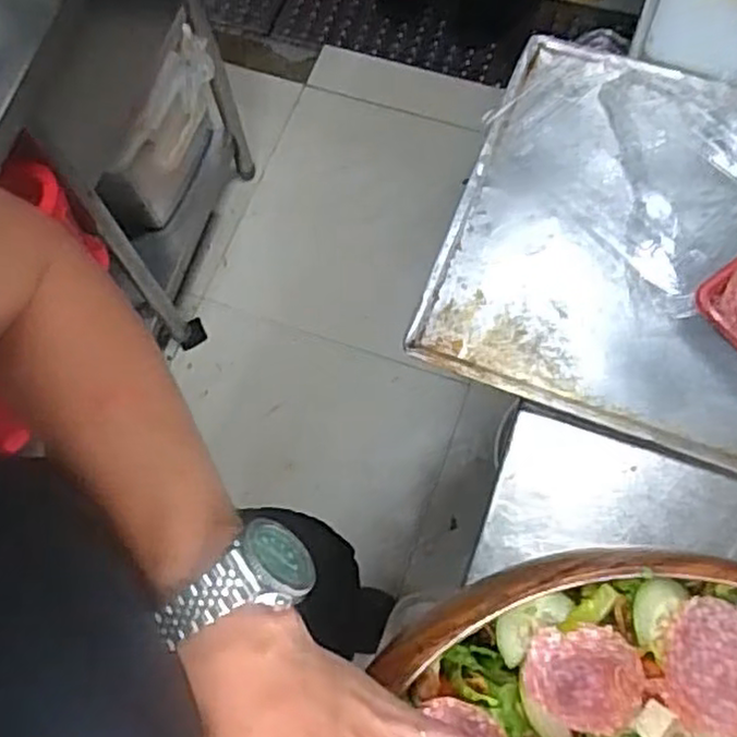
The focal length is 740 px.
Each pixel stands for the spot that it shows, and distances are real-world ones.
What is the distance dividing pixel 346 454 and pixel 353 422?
69 millimetres

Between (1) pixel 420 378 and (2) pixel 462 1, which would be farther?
(2) pixel 462 1

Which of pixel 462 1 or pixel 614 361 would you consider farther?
pixel 462 1

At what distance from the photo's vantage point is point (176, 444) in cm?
35.9

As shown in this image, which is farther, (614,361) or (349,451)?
(349,451)

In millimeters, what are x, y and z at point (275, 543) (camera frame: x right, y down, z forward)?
(-44, 84, 351)

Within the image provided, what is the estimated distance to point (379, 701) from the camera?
333mm

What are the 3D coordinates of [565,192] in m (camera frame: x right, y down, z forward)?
(0.166, -0.148, 0.621)

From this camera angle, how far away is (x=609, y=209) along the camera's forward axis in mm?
610

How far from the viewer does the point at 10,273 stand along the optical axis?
33.6 cm

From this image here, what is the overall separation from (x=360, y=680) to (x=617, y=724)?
0.130 meters

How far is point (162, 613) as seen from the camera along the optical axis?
0.327 metres

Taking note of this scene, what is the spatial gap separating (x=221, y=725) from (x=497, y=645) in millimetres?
154

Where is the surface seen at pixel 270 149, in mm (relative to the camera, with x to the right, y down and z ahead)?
(-232, -520, 1761)

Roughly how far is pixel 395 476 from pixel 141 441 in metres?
1.165

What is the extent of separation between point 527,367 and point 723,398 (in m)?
0.145

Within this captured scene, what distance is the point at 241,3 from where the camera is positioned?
1.957 meters

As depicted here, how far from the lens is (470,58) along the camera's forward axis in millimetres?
1815

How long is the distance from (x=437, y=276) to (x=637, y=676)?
0.331 metres

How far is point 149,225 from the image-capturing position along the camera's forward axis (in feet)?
4.875

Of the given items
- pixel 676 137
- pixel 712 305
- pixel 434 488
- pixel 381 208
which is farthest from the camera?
pixel 381 208

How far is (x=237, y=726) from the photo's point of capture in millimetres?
314

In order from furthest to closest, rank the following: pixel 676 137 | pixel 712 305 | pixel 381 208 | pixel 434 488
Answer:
pixel 381 208
pixel 434 488
pixel 676 137
pixel 712 305
